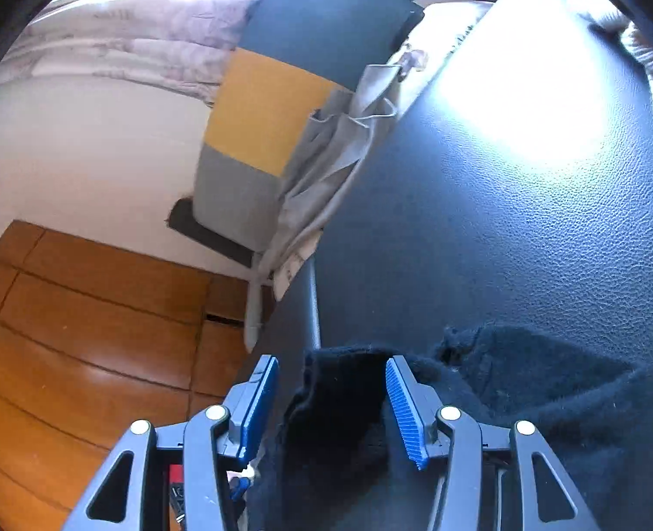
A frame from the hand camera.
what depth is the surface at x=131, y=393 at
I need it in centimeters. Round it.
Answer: 94 centimeters.
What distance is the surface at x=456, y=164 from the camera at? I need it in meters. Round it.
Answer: 0.17 meters.
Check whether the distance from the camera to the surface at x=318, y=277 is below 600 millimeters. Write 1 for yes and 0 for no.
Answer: 1
